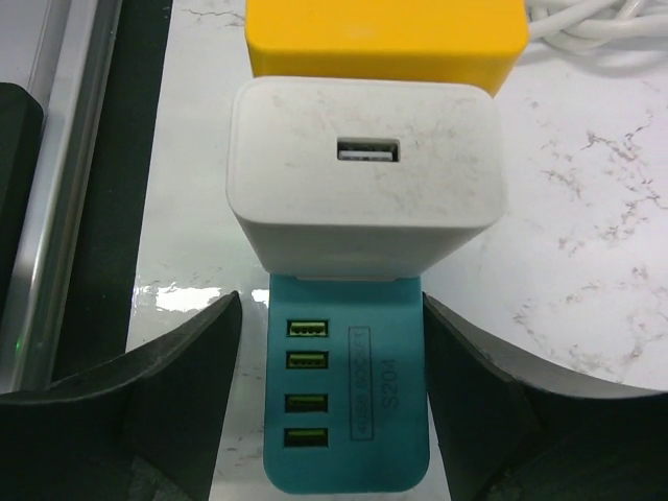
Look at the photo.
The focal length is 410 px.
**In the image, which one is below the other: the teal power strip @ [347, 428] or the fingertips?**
The teal power strip @ [347, 428]

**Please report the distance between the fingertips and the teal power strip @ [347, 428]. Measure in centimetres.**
Approx. 4 cm

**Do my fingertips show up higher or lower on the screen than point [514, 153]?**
Lower

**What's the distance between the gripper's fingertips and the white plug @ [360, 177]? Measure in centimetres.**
Approx. 8 cm

